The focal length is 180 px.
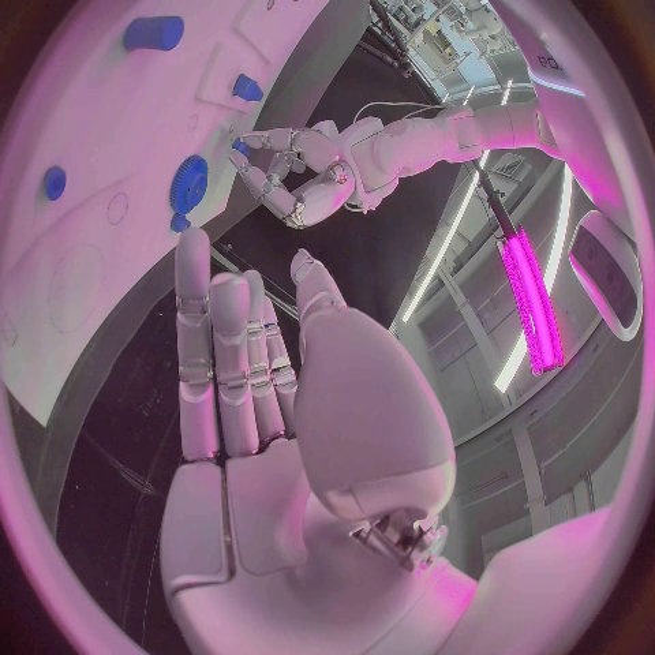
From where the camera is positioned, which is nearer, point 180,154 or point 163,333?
point 180,154

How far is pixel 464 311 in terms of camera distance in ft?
6.10

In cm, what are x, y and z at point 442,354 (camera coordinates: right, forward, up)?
(185.2, 242.2, -33.5)

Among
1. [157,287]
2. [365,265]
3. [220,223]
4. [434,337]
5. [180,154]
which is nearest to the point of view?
[180,154]

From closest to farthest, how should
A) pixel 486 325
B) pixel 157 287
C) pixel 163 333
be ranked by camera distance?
pixel 157 287 → pixel 163 333 → pixel 486 325

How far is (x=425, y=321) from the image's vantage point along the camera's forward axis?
9.376ft

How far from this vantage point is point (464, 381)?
199.3 centimetres

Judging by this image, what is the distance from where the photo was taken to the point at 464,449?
1367 millimetres

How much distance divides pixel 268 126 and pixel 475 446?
2296 mm

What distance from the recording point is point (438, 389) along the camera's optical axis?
2175mm

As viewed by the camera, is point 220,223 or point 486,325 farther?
point 486,325

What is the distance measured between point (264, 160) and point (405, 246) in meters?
0.94

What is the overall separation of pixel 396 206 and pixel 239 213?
87.8cm

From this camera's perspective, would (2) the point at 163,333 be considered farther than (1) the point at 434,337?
No

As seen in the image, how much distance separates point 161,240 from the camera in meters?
0.17

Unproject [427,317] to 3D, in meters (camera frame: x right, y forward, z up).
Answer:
(1.822, 2.823, 0.127)

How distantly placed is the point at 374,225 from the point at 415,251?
1.010 feet

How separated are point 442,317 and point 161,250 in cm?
320.3

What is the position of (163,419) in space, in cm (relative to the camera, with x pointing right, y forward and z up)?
(-57.6, 49.2, -27.3)

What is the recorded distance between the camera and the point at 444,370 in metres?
2.33

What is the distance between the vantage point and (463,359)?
2.09 m

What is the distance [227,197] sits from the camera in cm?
31.3

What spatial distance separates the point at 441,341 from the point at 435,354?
176mm
